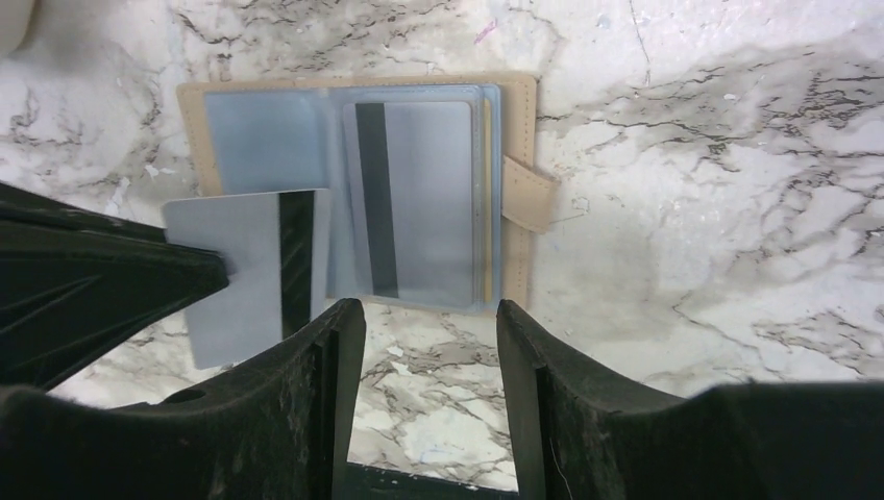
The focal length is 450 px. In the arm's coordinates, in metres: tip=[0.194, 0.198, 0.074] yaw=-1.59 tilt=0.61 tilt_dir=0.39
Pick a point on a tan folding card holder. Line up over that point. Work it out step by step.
Tan folding card holder: pixel (529, 192)
Going straight down, the gripper lands at: (468, 255)
Offset right in the picture ≈ 0.025 m
Offset up in the picture ≈ 0.029 m
Picture right, in the arm's axes = (cos(yaw), sin(yaw)) = (cos(-1.59), sin(-1.59)) = (-0.019, -1.000)
Picture up, in the arm's axes = (-sin(yaw), cos(yaw)) = (1.000, -0.019)
Move = offset right * picture right + offset up * picture up = 0.025 * (-0.019, -1.000) + 0.029 * (1.000, -0.019) = (0.029, -0.026) m
Target = tip + move = (0.194, 0.198) + (0.029, -0.026) = (0.223, 0.172) m
Length of the move = sqrt(0.029^2 + (-0.026)^2) = 0.039 m
Already lined up (within 0.02 m)? 0.039 >= 0.02, so no
